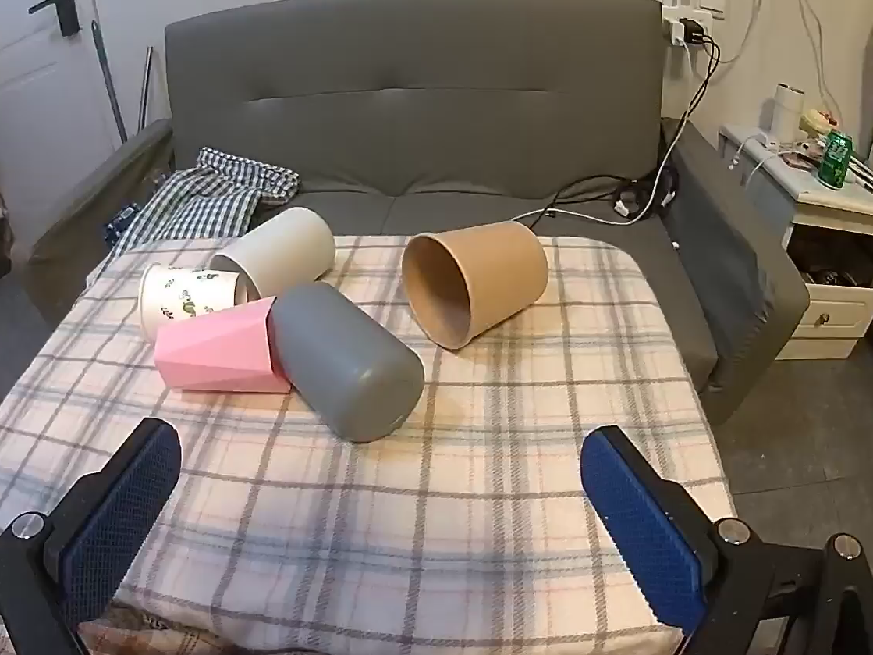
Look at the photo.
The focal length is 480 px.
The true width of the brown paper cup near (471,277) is 0.08 meters.
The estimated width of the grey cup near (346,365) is 0.07 meters.
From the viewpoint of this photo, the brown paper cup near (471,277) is 0.32 meters away.
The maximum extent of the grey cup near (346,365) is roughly 0.11 meters.
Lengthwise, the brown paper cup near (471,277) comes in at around 0.11 meters.
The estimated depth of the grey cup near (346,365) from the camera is 0.28 meters.
